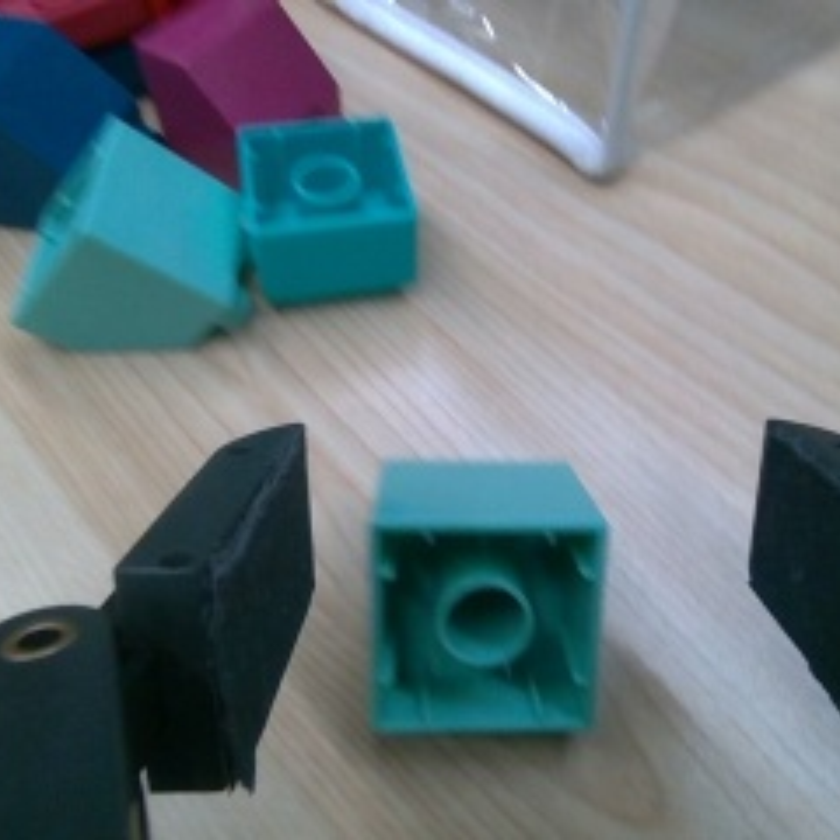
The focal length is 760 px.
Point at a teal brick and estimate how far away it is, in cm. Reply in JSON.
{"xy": [131, 288], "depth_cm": 13.6}
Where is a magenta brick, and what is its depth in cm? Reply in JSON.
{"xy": [239, 75], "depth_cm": 16.1}
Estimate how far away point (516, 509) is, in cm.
9.0
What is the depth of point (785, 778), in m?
0.11
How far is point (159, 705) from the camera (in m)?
0.07
